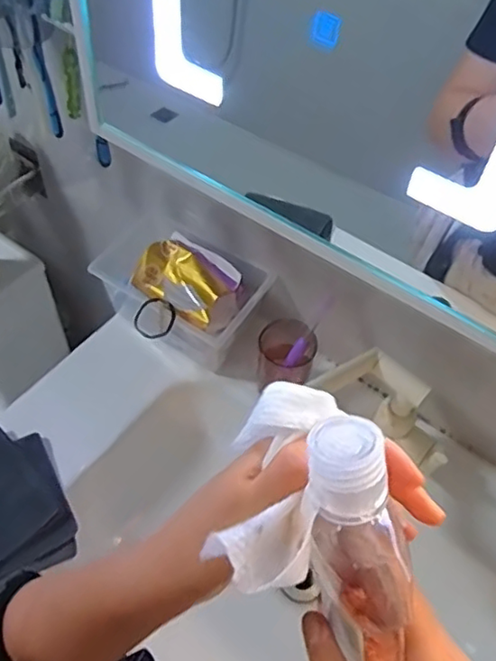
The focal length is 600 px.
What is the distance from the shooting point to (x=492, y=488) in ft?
2.44

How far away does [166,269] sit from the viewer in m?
0.75

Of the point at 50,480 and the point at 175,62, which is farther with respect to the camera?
the point at 50,480

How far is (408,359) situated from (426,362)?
0.075ft

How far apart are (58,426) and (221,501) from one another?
21.85 inches

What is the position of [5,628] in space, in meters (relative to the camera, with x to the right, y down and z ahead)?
(-0.127, 0.155, 0.321)

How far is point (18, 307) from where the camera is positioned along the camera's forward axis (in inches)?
49.18

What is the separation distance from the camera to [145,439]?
29.78 inches

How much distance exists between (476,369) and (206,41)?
1.96 m

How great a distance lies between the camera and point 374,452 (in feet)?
0.79

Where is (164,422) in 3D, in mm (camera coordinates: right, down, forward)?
(-106, 115, 764)

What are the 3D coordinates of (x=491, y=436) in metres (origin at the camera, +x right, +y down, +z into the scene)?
(0.302, 0.129, 0.752)

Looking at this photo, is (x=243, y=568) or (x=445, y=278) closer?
(x=243, y=568)

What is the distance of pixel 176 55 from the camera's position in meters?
0.44

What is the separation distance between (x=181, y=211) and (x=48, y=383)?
0.963 feet

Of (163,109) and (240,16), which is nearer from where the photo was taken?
(240,16)

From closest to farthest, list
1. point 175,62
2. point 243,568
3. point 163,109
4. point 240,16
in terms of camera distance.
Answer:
point 243,568 < point 175,62 < point 240,16 < point 163,109

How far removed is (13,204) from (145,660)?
0.79 m

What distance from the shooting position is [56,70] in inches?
24.74

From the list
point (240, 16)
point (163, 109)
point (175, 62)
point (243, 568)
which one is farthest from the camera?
point (163, 109)

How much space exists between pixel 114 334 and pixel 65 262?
0.64m

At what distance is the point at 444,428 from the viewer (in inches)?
30.37

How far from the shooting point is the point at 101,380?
0.82 meters
